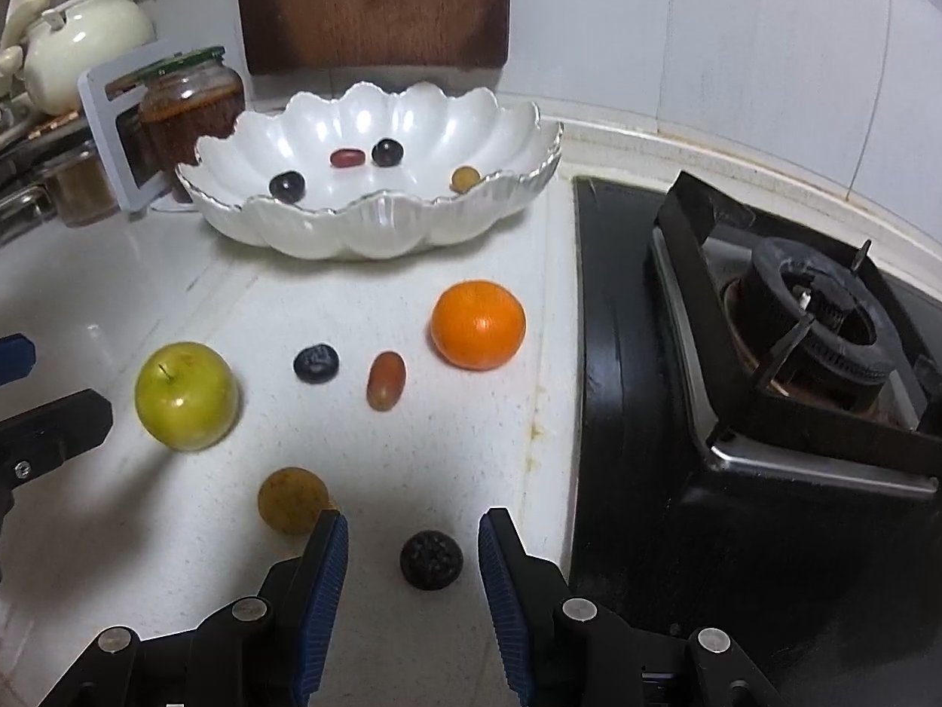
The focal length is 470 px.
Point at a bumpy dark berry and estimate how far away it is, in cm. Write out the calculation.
Pixel: (430, 558)
Edges: (399, 560), (463, 560)
Apparent size = 463 − 399 = 64 px
Physical size ≈ 2.3 cm
Depth = focal length × physical size ÷ apparent size = 470 × 2.3 ÷ 64 = 16.9 cm
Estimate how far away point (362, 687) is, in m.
0.138
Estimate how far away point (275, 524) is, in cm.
16.7
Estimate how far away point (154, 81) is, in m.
0.295
